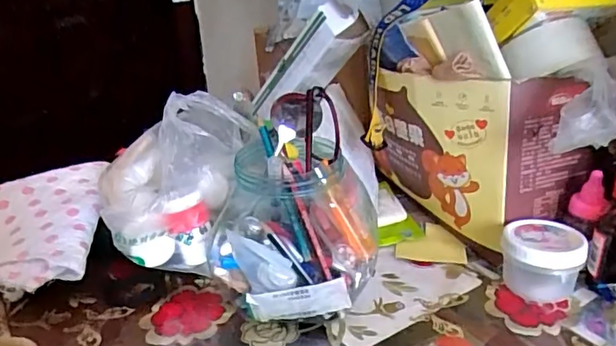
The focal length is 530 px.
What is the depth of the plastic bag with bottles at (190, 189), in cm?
51.2
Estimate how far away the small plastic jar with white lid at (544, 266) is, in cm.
46.7
